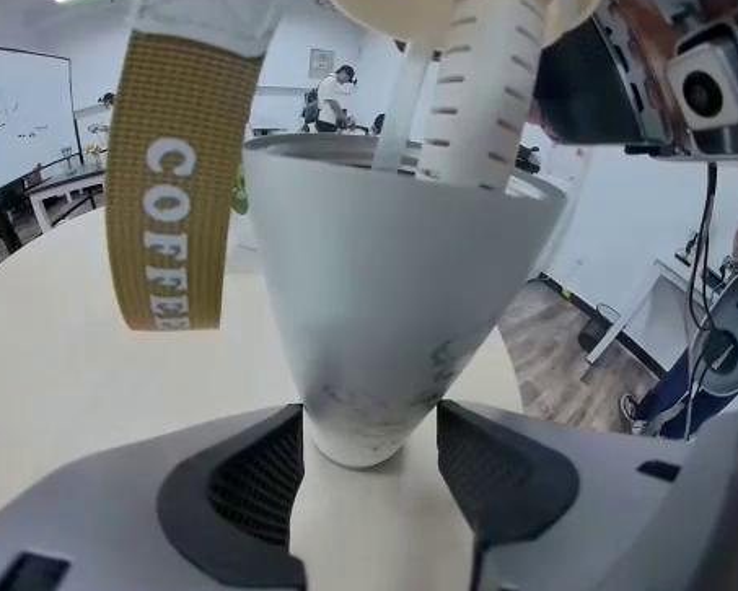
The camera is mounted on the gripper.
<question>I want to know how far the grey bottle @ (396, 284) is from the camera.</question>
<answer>About 3.9 cm.</answer>
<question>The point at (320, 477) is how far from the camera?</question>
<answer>Looks like 13.2 cm.</answer>
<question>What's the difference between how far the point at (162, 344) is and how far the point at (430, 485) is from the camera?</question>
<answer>Roughly 5.6 cm.</answer>
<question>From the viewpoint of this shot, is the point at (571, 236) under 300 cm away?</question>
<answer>Yes.</answer>
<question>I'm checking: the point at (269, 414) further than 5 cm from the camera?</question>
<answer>Yes.</answer>
